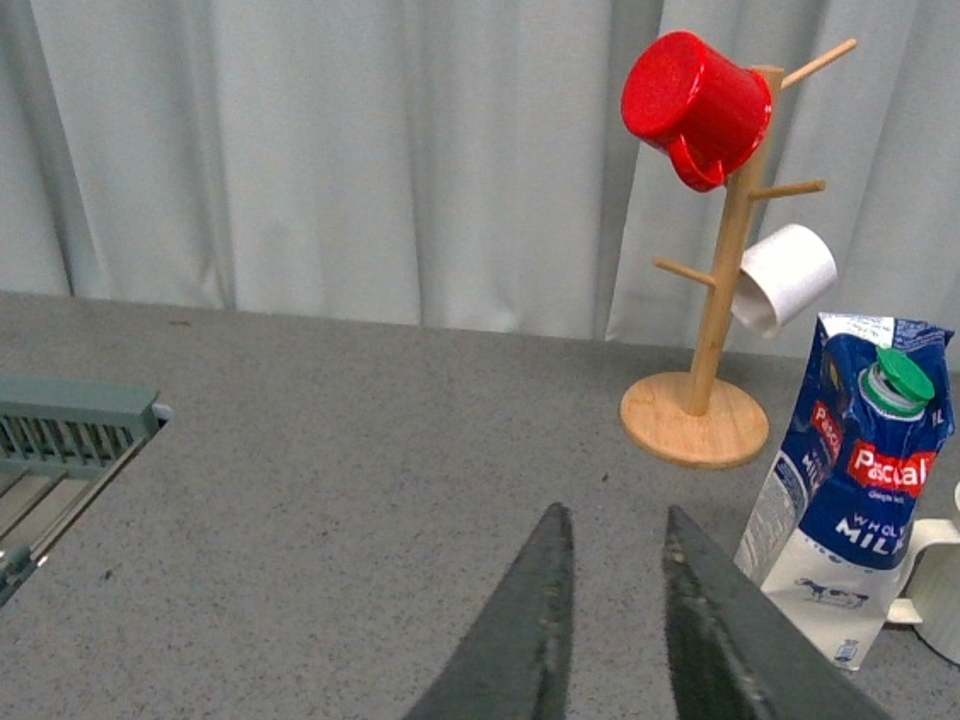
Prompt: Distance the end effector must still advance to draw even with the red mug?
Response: 0.354 m

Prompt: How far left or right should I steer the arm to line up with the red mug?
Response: 0.077 m to the right

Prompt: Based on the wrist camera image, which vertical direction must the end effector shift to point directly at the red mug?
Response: up

